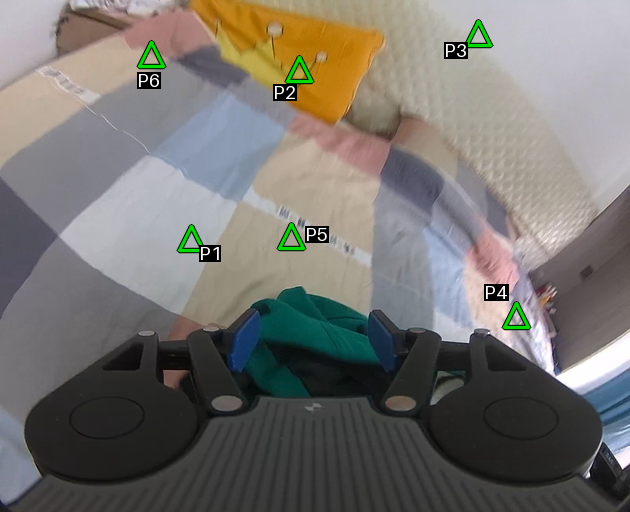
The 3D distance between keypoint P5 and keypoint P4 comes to 776 millimetres.
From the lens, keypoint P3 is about 673 millimetres away.
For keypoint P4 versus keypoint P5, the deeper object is keypoint P4.
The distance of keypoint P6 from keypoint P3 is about 969 millimetres.
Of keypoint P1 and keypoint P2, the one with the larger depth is keypoint P2.
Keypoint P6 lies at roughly 487 millimetres from the camera.
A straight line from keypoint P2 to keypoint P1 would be 592 millimetres long.
